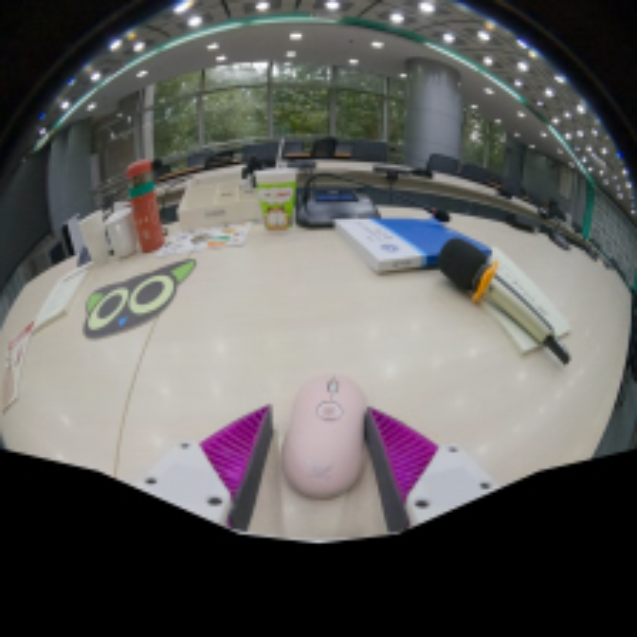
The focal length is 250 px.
From this vantage point, how far off is the orange grip @ <484, 280> in cm? No need to be exact. -> 29cm
Give me the depth of pixel <356, 118>. [cm] No need to be exact. -> 392cm
Tell me the distance between the orange grip @ <484, 280> and pixel <302, 129>. [cm] No need to be exact. -> 522cm
what is distance of the round beige table @ <285, 328> to the camera
[cm] No need to be exact. -> 28cm
Tell me the distance from the camera to pixel <302, 129>. [cm] No need to be exact. -> 391cm
